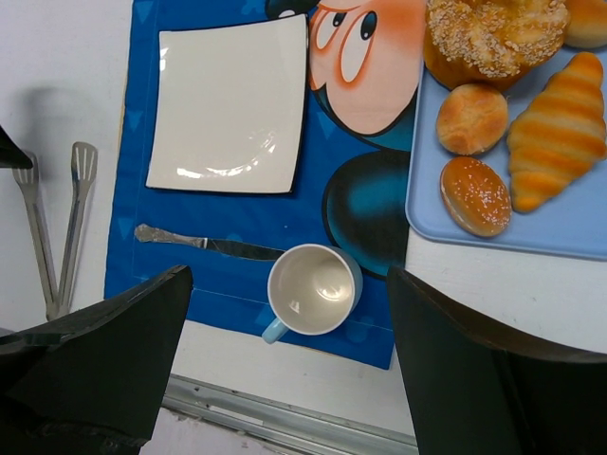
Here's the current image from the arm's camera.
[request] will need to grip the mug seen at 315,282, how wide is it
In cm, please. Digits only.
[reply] 8.4
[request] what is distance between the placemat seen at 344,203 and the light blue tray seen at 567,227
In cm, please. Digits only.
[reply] 22.5
